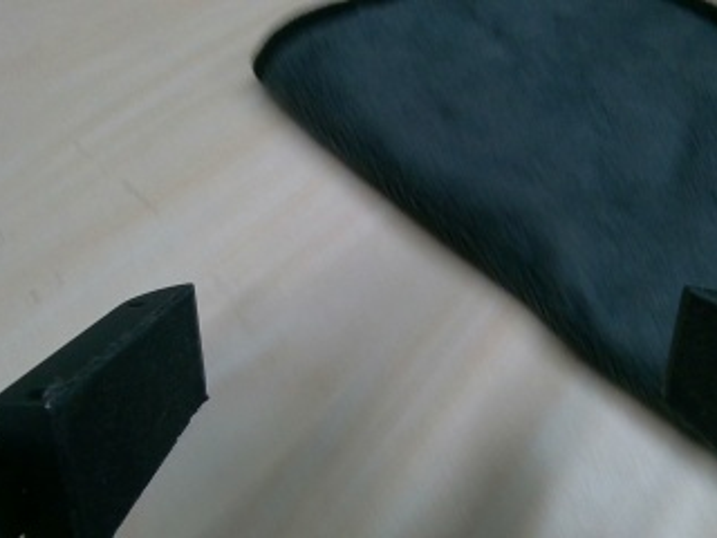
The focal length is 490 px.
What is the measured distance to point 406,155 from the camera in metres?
0.166

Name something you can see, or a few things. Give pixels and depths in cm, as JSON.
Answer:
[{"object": "cloth", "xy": [608, 169], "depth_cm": 16.8}]

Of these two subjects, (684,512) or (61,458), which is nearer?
(61,458)

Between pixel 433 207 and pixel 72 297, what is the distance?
0.112 m

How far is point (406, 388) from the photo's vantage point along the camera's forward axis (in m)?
0.133

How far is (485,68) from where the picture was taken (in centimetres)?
19.3

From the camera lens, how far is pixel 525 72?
193mm

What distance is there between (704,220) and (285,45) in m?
0.166

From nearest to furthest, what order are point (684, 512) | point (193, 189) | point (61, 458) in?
1. point (61, 458)
2. point (684, 512)
3. point (193, 189)

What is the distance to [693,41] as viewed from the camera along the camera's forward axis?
0.206 metres

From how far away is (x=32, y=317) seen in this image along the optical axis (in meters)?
0.144

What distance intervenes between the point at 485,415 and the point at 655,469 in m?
0.046

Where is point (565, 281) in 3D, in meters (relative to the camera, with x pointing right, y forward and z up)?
(0.061, 0.138, -0.004)

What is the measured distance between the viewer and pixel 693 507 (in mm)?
117

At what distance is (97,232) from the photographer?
15.9 centimetres

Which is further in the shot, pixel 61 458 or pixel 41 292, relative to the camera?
pixel 41 292

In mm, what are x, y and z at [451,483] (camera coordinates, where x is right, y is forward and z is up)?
(24, 121, -54)
